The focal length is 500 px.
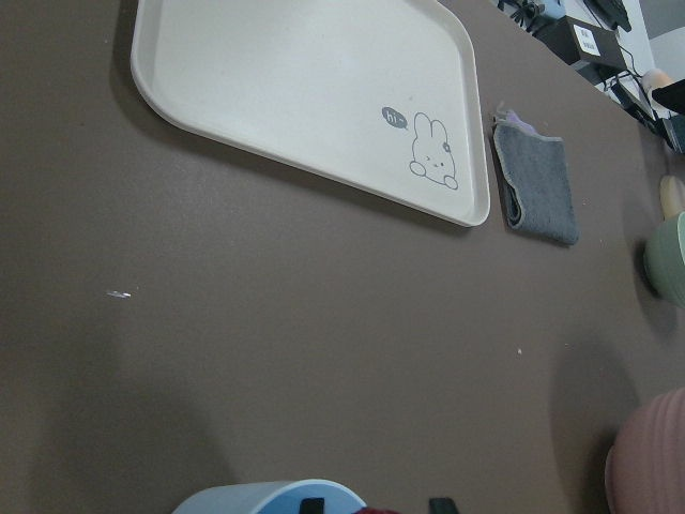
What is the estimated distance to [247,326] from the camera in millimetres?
275

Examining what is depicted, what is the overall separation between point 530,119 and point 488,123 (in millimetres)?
92

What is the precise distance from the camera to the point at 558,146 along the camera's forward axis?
566mm

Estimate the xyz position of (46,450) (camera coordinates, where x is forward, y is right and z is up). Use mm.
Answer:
(203, -122, -78)

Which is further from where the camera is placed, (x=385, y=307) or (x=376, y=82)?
(x=376, y=82)

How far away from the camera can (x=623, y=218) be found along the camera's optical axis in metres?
0.67

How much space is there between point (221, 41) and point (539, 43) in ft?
1.58

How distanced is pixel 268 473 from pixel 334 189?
0.603 ft

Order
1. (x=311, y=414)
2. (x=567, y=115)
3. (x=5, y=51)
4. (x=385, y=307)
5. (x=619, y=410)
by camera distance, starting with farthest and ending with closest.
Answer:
(x=567, y=115)
(x=619, y=410)
(x=385, y=307)
(x=311, y=414)
(x=5, y=51)

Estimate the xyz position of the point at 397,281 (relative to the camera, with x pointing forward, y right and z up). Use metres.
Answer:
(0.360, 0.039, -0.015)

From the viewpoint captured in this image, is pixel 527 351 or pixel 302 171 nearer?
pixel 302 171

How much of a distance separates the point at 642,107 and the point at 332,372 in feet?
3.56

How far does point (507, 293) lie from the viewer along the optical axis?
447mm

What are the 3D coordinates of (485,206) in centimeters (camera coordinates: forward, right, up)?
(43.6, 12.5, 4.7)

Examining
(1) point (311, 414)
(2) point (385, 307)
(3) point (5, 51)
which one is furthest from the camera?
(2) point (385, 307)

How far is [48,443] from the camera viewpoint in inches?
8.05

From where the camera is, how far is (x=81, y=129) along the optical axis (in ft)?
0.80

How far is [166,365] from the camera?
0.795ft

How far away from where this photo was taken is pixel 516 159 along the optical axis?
0.50 meters

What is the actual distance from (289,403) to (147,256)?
11.1cm

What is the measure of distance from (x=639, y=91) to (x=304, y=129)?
1145 millimetres

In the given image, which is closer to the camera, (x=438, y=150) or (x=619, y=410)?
(x=438, y=150)

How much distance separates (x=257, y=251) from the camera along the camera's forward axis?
29.1 cm
